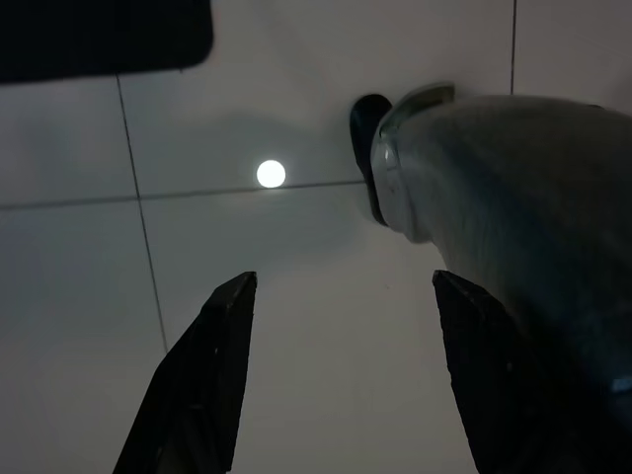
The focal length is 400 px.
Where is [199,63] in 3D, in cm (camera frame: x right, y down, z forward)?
(-15.7, -24.6, 54.5)

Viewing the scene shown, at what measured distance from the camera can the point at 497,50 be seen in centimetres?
52.9

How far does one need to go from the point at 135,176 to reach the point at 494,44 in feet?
1.792

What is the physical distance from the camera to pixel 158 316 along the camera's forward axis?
0.637 metres

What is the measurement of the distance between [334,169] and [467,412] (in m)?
0.507

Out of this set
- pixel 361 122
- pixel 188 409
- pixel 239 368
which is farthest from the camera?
pixel 361 122

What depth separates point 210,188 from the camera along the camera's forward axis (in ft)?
1.924

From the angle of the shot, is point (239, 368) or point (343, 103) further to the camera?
point (343, 103)

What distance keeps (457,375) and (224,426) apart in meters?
0.054

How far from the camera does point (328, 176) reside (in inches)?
22.67

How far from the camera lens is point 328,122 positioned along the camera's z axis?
21.90 inches

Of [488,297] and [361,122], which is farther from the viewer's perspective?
[361,122]

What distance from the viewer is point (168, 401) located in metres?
0.066

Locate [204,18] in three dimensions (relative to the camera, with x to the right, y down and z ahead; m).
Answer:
(-0.145, -0.299, 0.524)

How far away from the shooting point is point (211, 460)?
0.242 feet

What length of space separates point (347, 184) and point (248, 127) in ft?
0.540

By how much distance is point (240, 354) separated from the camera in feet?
0.297

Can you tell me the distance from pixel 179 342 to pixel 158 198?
1.826ft

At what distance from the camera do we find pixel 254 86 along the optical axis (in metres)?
0.549

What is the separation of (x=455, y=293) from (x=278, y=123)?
0.508 m

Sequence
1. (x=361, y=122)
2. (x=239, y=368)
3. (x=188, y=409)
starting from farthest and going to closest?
(x=361, y=122) > (x=239, y=368) > (x=188, y=409)

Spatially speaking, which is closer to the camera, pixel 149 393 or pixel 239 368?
pixel 149 393

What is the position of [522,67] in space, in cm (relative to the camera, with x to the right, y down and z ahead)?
(29.5, -24.0, 53.7)
